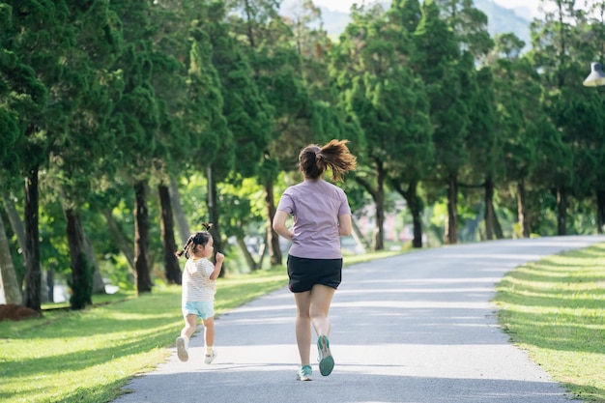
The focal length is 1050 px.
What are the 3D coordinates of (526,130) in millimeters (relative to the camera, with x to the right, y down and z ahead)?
(12059, -3803, 56500)

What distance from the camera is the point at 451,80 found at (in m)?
49.8

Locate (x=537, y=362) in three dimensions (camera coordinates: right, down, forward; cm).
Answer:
(220, 151, 980)

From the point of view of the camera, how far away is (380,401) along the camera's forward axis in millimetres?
7801

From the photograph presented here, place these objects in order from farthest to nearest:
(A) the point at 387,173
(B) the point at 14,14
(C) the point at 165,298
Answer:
1. (A) the point at 387,173
2. (C) the point at 165,298
3. (B) the point at 14,14

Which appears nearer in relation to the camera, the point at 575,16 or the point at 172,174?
the point at 172,174

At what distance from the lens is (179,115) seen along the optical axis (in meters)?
32.4

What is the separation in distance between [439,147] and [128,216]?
16.0 m

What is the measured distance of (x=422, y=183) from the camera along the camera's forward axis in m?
54.8

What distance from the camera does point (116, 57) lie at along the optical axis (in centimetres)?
2597

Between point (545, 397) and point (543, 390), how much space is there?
0.33m

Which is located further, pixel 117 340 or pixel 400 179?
pixel 400 179

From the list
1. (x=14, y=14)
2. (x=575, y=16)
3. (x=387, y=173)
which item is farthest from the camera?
(x=575, y=16)

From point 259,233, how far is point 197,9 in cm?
3299

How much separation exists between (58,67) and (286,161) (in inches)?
809

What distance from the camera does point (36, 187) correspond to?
25.1 metres

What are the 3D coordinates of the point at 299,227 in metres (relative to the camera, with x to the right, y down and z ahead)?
(-0.03, 0.21, 8.39)

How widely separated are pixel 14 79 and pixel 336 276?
14.4m

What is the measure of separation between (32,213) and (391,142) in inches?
956

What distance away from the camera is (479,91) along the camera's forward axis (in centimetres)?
5147

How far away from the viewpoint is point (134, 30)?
30719mm

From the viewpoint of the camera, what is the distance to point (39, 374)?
526 inches

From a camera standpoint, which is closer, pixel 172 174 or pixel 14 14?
pixel 14 14
